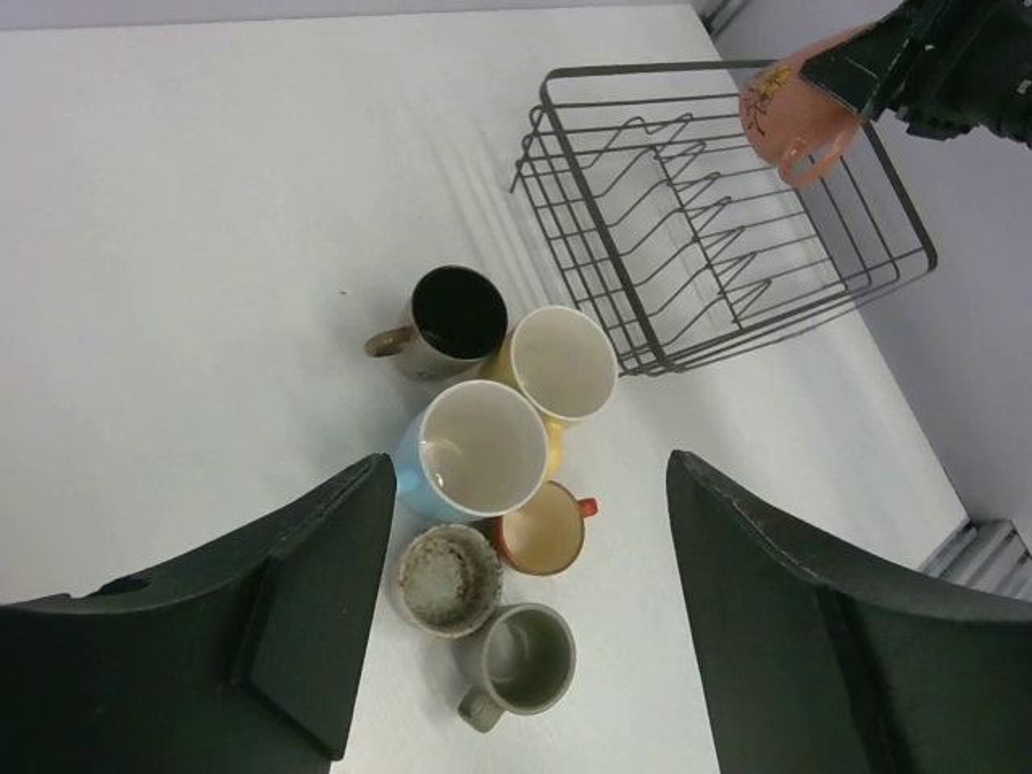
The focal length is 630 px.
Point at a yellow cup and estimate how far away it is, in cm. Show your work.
Position in the image: (557, 355)
Opposite edges: (501, 345), (590, 415)
Span in the image = sqrt((590 - 501)^2 + (415 - 345)^2) = 113 px
Physical span ≈ 7.8 cm
Depth = focal length * physical span / span in the image = 630 * 7.8 / 113 = 43.5 cm
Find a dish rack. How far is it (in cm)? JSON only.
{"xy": [703, 262], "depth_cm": 64.5}
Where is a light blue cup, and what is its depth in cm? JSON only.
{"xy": [471, 458], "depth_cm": 45.1}
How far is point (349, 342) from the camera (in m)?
0.461
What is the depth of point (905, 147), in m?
0.698
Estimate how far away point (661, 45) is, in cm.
72.8
